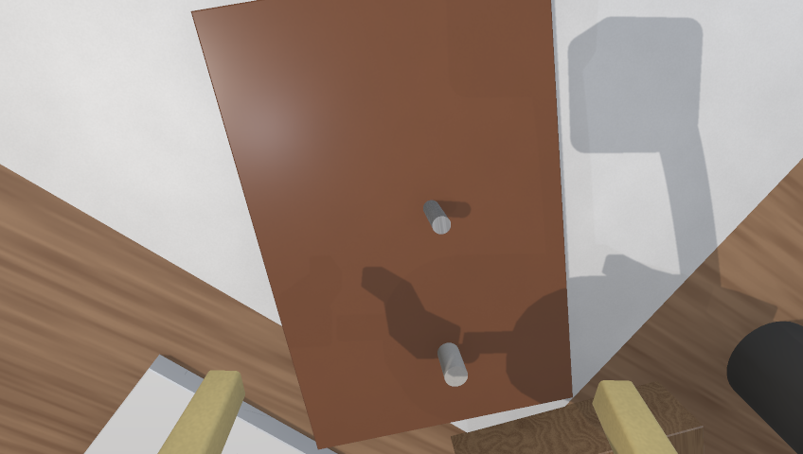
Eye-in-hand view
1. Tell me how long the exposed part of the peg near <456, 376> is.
about 0.7 inches
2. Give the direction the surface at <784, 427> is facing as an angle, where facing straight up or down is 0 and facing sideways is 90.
about 83 degrees
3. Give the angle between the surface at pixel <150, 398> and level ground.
about 0 degrees
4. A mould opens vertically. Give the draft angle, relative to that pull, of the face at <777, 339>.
about 6 degrees
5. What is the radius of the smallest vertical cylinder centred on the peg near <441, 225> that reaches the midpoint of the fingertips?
about 1.1 inches
